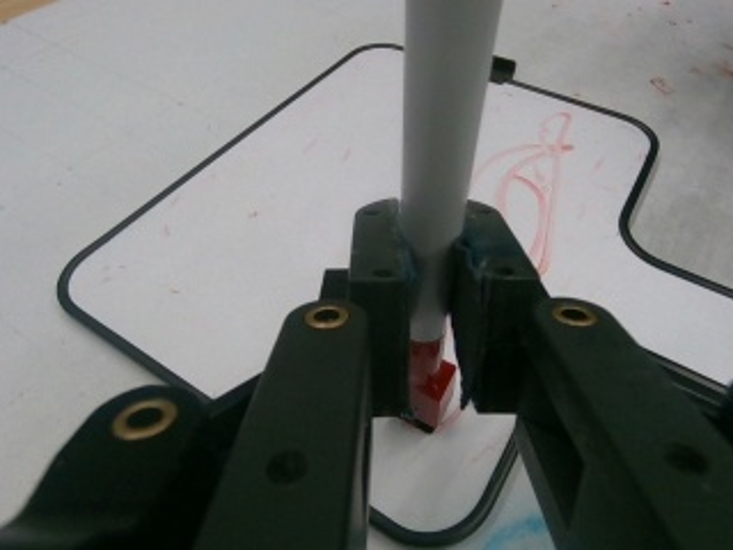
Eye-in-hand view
- What is the distance between the camera and the marker @ (443,147)? Reply in plain English. Write null for anything that's not in the picture.
- The camera is separated from the marker @ (443,147) by 8.0cm.
- For this image, is the surface at (305,79) less than 50cm away from the camera?
- Yes
- Where in the image do you see a whiteboard, and how far from the camera (in centimetres)? Write null for anything that's not in the picture.
- (255,230), 18.7cm
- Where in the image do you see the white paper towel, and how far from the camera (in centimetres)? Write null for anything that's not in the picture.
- null
- Depth of the surface at (115,257) from the viewer? Reply in plain English.
- The camera's distance to the surface at (115,257) comes out to 18.2cm.
